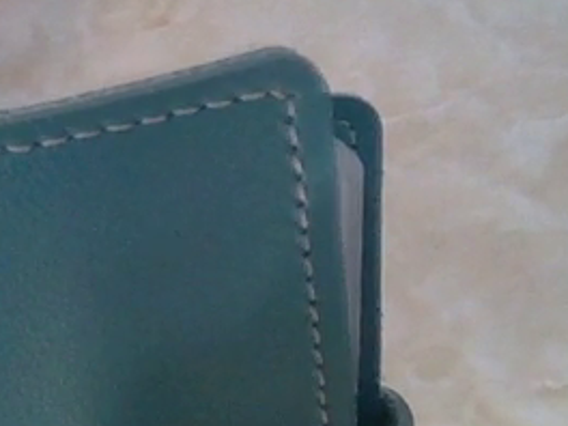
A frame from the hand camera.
Q: Where along the depth axis is pixel (437, 138), counting from the camera? A rough figure will do. Use a full sentence.
A: Pixel (437, 138) is at a depth of 24 cm.
Q: Estimate depth: pixel (57, 188). A rough figure will do. Use a full sentence.
A: From the viewpoint of this photo, pixel (57, 188) is 8 cm away.
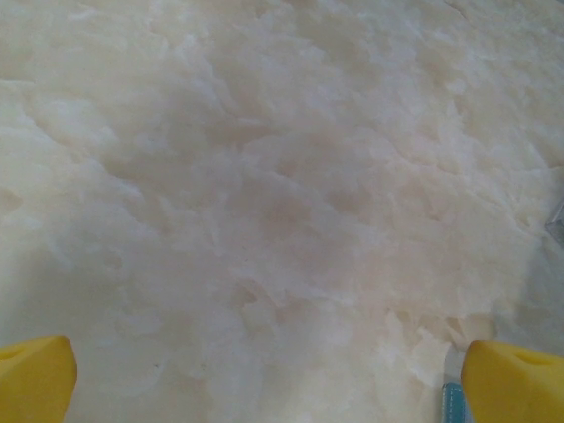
Q: Where along the depth axis is pixel (293, 120), counting from the camera? A rough figure will do. Use a full sentence.
A: Pixel (293, 120) is at a depth of 26 cm.
Q: Estimate depth: pixel (258, 416). A rough figure will do. Use a full sentence.
A: From the viewpoint of this photo, pixel (258, 416) is 18 cm away.
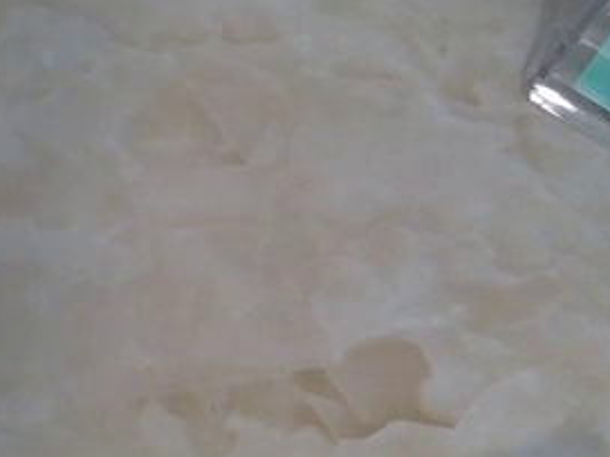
Q: Where along the depth axis is pixel (45, 390), counting from the camera? A rough figure will do. Use a full sentence.
A: Pixel (45, 390) is at a depth of 21 cm.
Q: Estimate depth: pixel (523, 370). A rough figure will do. Use a full sentence.
A: From the viewpoint of this photo, pixel (523, 370) is 26 cm away.
